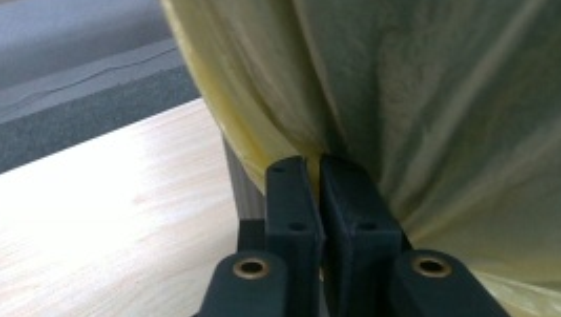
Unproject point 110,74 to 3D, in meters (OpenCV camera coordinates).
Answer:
(-0.597, -0.294, 1.596)

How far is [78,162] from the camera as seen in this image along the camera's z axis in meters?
0.353

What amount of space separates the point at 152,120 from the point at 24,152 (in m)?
1.106

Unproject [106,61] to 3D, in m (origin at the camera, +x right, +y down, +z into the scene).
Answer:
(-0.635, -0.352, 1.658)

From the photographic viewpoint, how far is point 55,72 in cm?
161.0

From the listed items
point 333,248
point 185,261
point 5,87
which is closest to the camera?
point 333,248

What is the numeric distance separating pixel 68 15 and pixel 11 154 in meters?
0.887

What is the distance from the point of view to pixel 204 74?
0.111m

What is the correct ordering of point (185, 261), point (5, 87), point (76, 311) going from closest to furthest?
point (76, 311)
point (185, 261)
point (5, 87)

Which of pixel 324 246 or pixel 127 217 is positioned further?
pixel 127 217

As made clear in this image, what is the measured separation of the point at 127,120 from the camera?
140.6cm

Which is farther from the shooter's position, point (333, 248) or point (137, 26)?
point (137, 26)

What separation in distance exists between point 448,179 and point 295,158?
0.044m

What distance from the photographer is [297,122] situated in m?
0.122

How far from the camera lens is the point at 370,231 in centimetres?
7.8

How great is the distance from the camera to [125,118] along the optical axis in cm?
141.8

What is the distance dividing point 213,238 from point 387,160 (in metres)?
0.200

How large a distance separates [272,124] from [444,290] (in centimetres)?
6.9

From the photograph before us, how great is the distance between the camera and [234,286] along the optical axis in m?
0.067

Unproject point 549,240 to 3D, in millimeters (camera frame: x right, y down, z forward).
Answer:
(77, 24, 131)

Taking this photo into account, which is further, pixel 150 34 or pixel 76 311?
pixel 150 34

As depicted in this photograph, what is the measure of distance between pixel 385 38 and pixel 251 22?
3.1 cm

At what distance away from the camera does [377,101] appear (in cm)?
11.6
